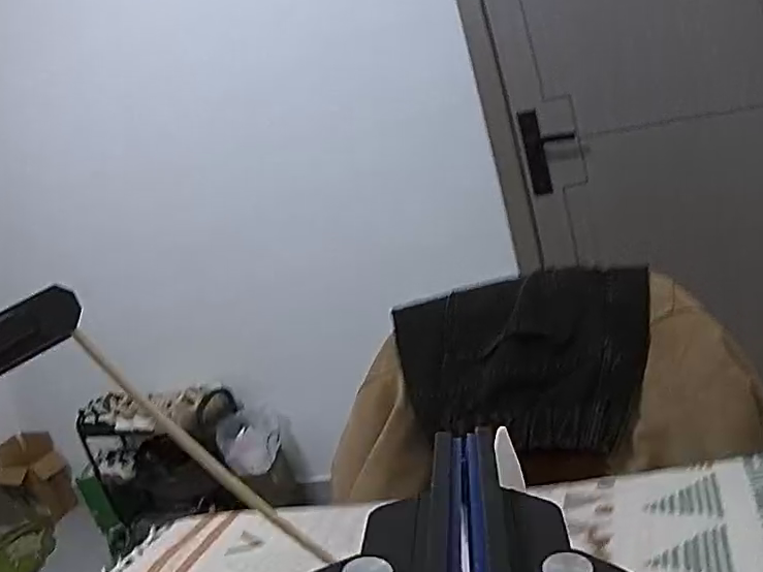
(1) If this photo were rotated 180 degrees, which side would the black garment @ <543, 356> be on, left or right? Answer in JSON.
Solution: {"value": "left"}
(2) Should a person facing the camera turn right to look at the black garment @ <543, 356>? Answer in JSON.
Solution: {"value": "no"}
